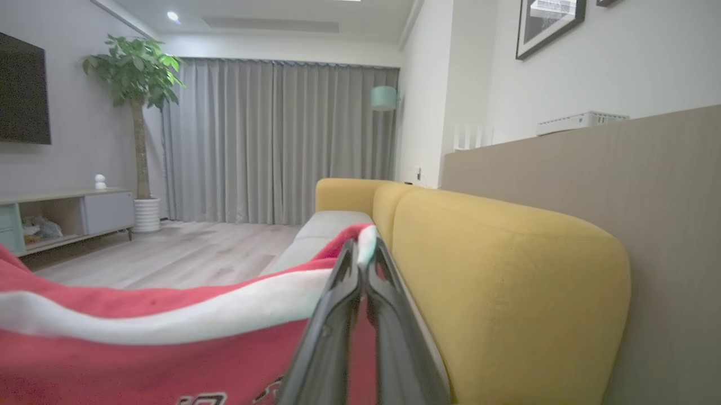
Q1. What distance is pixel column 391, row 175 from the camera at?
A1. Around 3.69 metres.

Q2. From the camera, how far is pixel column 546, row 368?
A2. It's roughly 0.53 metres from the lens.

Q3. How far does the camera sit from pixel column 306, row 81?
A3. It's about 3.43 metres away.

Q4. pixel column 146, row 122 or pixel column 98, row 53 nearer to camera
A4. Pixel column 98, row 53 is closer to the camera.

Q5. dist pixel column 349, row 257 to pixel column 546, row 368?
A5. Approximately 0.63 metres.

